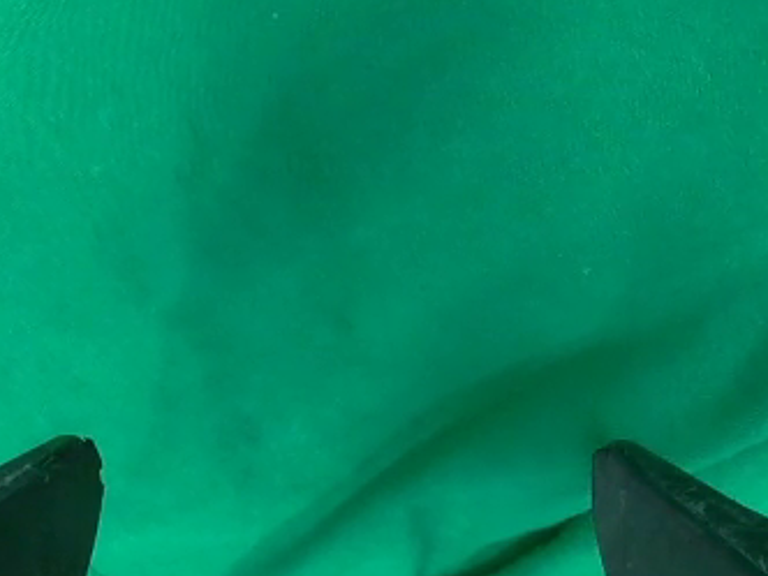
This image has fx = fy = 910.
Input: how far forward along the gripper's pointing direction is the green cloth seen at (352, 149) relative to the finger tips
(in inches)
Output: 1.6 in or so.
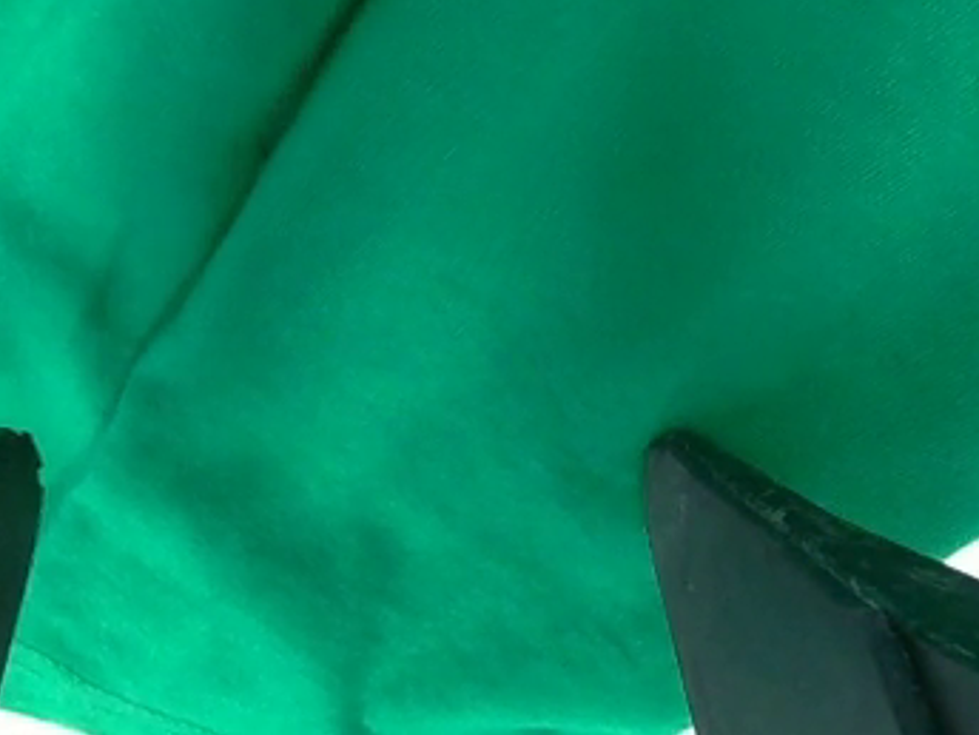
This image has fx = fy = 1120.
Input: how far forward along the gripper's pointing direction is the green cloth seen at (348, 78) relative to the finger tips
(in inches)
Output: 0.7 in or so.
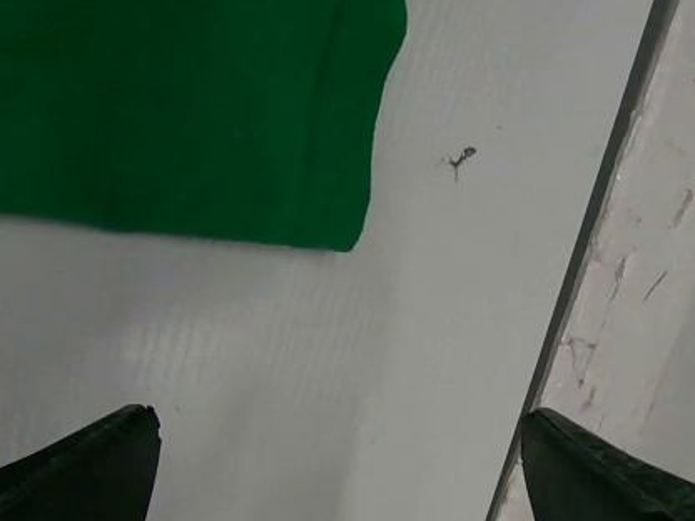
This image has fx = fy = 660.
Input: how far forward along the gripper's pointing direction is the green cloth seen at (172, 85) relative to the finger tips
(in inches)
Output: 3.0 in or so.
